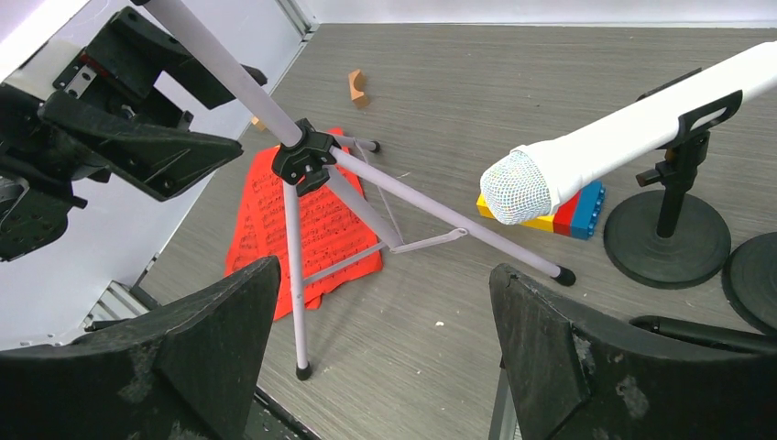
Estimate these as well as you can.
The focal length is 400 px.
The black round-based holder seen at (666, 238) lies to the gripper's right.
